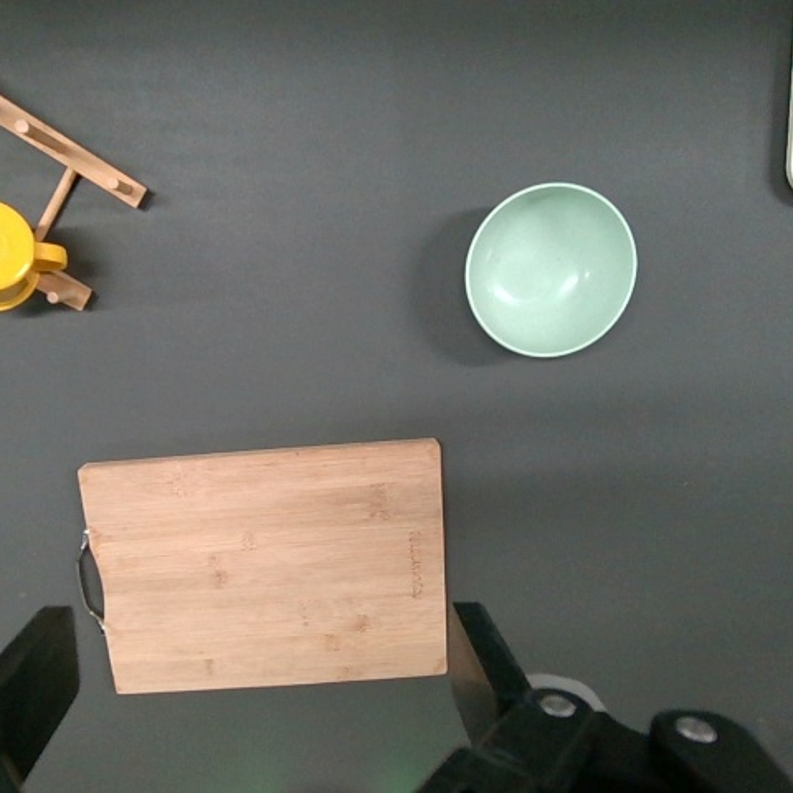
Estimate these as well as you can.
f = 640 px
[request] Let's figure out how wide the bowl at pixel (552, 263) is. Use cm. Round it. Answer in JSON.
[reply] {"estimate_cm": 13}
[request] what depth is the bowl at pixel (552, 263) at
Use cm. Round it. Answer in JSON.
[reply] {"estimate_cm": 54}
